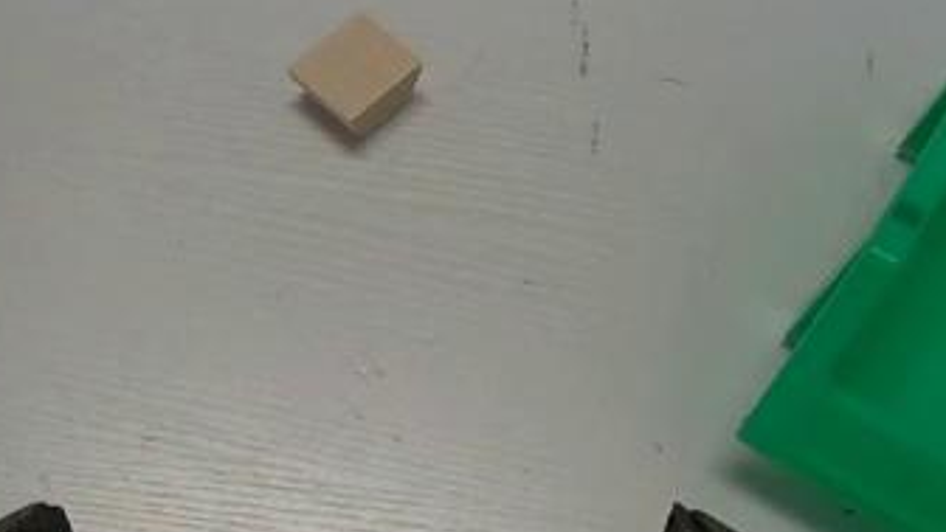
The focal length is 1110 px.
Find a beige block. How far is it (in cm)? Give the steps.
Pixel: (358, 74)
Edge pixels: (327, 40), (395, 108)
Apparent span = √((395 − 327)² + (108 − 40)²) = 96 px
True span ≈ 3.3 cm
Depth = focal length × true span / apparent span = 1110 × 3.3 / 96 = 38.2 cm
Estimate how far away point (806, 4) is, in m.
0.411
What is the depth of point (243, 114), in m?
0.383
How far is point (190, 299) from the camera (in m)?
0.358
